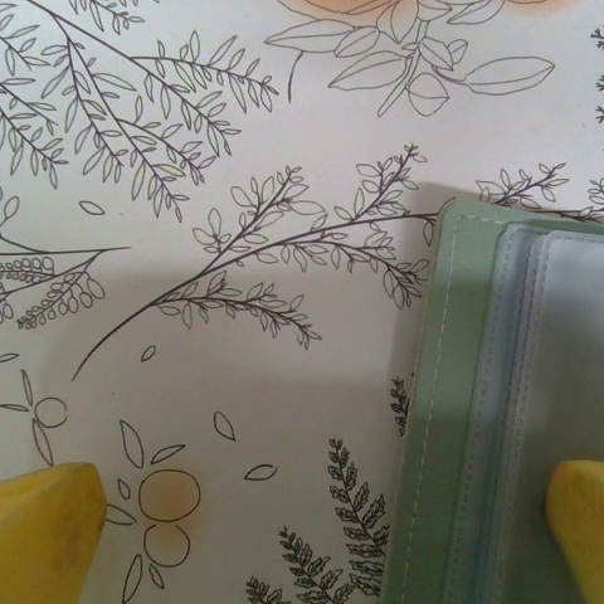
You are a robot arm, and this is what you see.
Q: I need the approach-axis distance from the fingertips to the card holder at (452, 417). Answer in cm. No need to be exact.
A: Looks like 1 cm.
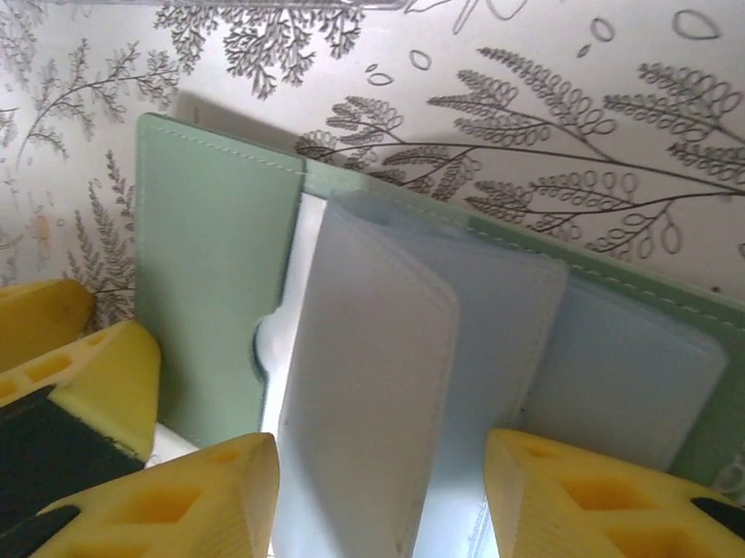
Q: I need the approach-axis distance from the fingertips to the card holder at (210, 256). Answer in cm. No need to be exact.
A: Looks like 5 cm.
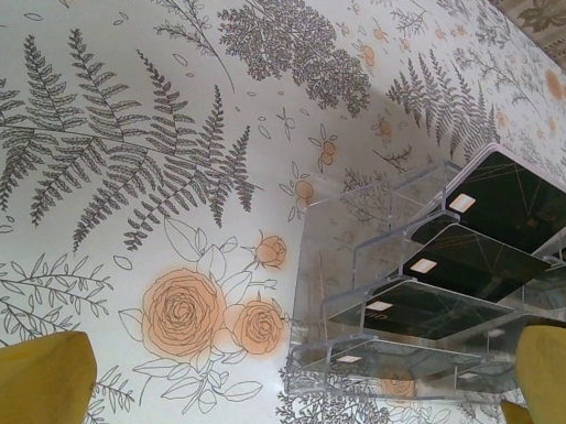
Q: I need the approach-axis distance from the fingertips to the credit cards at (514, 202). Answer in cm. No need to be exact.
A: Looks like 11 cm.
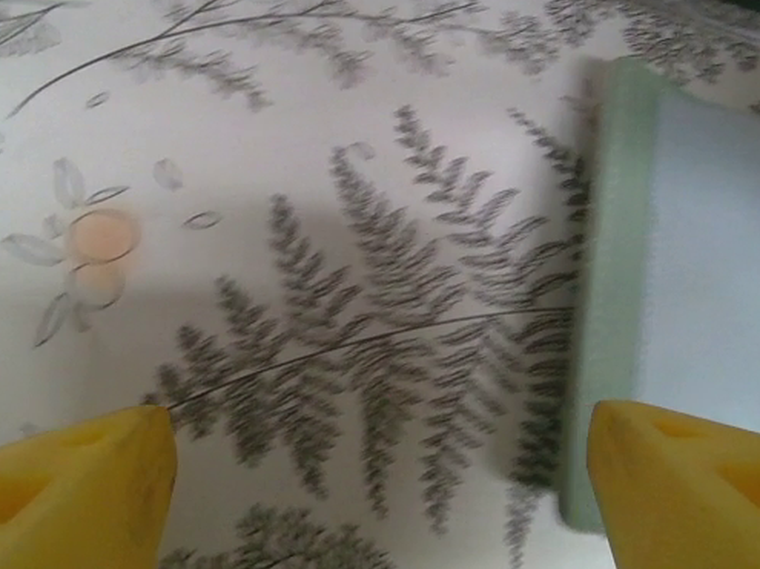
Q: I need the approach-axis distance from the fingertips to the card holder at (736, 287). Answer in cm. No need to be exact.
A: Looks like 5 cm.
